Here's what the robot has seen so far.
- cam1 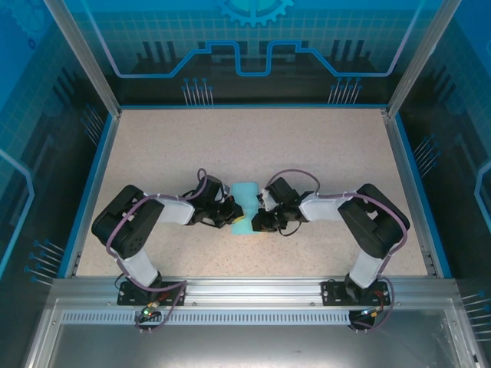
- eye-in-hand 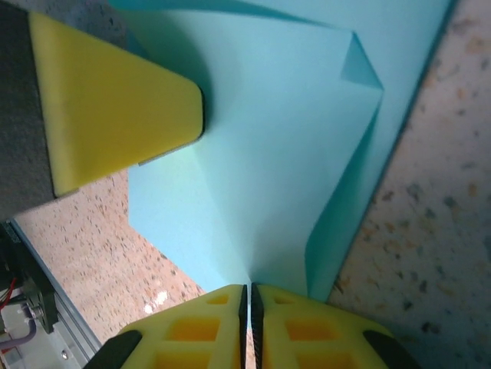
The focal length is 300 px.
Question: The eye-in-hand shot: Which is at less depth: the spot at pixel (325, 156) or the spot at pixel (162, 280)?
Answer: The spot at pixel (325, 156)

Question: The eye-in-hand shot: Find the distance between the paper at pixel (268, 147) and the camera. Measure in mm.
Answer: 74 mm

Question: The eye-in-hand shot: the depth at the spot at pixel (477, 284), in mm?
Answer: 54 mm

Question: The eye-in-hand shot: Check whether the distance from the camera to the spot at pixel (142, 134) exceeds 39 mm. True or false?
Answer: True

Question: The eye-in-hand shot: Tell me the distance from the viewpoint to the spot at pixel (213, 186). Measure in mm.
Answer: 92 mm

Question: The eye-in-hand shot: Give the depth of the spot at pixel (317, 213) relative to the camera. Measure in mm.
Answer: 70 mm

